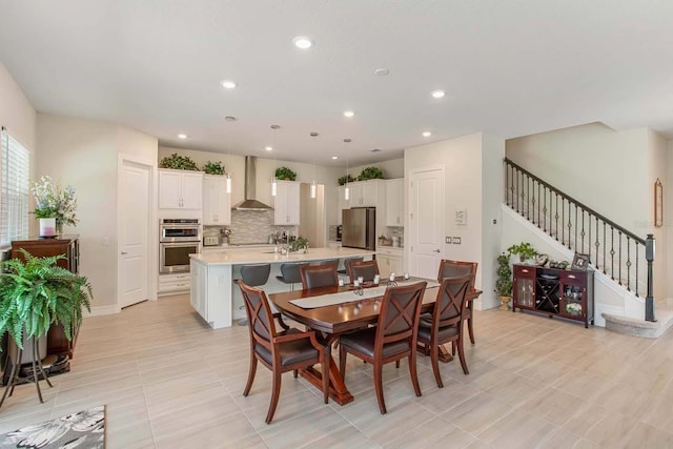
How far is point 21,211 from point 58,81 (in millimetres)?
1630

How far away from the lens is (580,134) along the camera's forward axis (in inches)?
230

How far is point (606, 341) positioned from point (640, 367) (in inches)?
31.3

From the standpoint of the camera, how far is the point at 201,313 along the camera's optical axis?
4668 millimetres

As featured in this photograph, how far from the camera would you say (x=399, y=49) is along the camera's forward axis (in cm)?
286

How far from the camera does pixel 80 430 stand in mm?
2361

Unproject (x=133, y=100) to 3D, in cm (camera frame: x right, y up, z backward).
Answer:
(-246, 150, -414)

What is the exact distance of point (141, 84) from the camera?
3.64 m

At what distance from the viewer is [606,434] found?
2.34m

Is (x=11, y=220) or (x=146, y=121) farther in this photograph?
(x=146, y=121)

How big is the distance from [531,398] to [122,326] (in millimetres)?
4823

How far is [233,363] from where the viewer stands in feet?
11.4

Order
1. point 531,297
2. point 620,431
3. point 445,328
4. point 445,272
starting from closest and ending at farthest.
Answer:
point 620,431, point 445,328, point 445,272, point 531,297

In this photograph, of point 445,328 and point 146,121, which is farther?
point 146,121

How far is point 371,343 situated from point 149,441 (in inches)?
65.2

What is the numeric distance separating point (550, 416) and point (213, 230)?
647 centimetres

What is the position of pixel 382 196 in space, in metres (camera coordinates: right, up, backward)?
(1.03, 0.64, -7.68)

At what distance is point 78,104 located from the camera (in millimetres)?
4332

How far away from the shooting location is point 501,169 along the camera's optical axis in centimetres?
583

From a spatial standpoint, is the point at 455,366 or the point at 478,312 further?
the point at 478,312

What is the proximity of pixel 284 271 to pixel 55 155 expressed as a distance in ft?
11.8

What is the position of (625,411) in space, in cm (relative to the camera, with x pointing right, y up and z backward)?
(221, -144, -263)

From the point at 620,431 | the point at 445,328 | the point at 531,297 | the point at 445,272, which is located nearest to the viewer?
the point at 620,431
